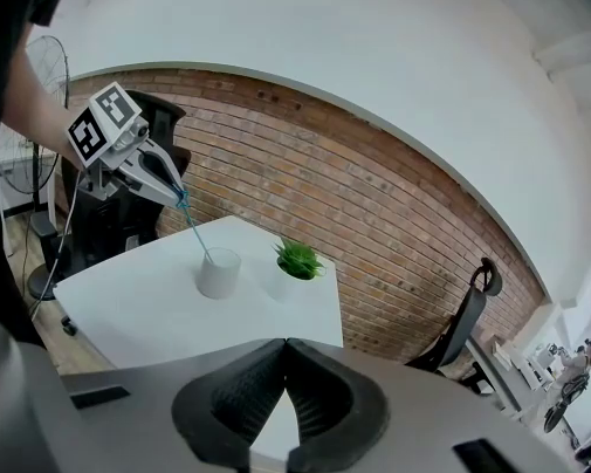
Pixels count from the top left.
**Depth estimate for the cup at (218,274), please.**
Around 13.6 in

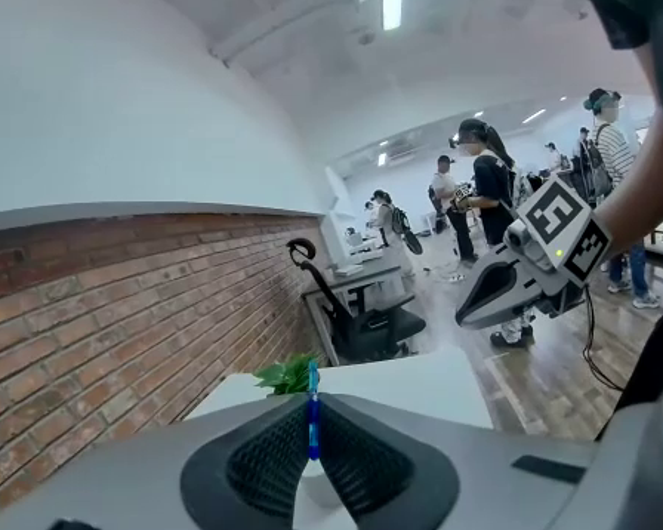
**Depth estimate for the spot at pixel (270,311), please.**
Around 51.4 in

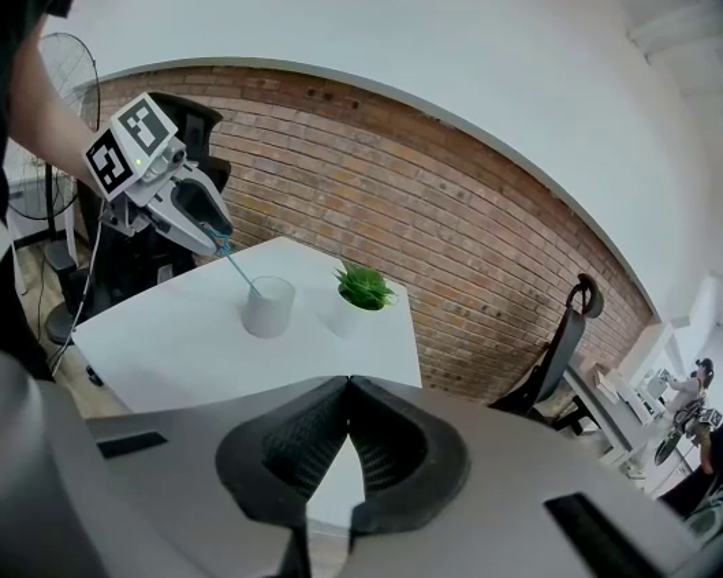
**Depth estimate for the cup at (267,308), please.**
Around 13.2 in

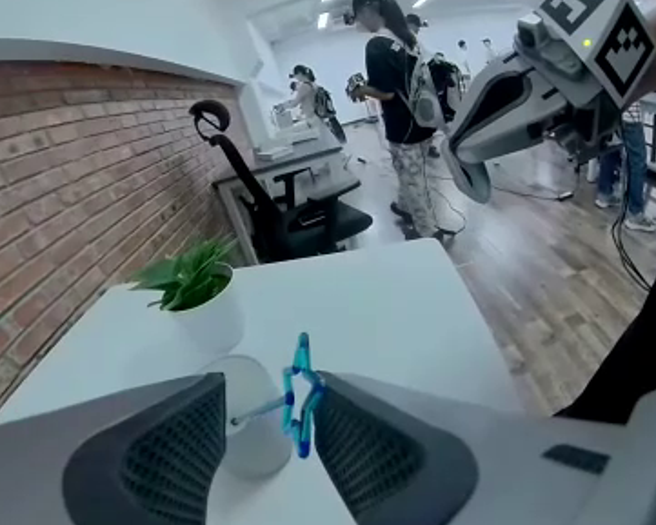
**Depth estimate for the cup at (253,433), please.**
Around 7.3 in

